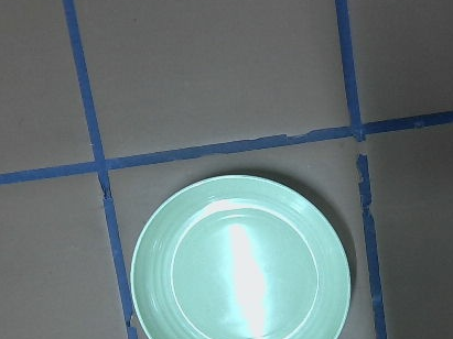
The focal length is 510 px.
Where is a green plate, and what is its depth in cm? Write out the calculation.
Location: (240, 271)
Opposite edges: (131, 282), (349, 282)
Size in the image = 349 - 131 = 218 px
Actual size ≈ 20.6 cm
Depth = focal length × actual size / size in the image = 510 × 20.6 / 218 = 48.2 cm
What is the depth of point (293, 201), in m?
0.463
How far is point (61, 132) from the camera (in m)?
0.482
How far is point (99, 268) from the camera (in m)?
0.501
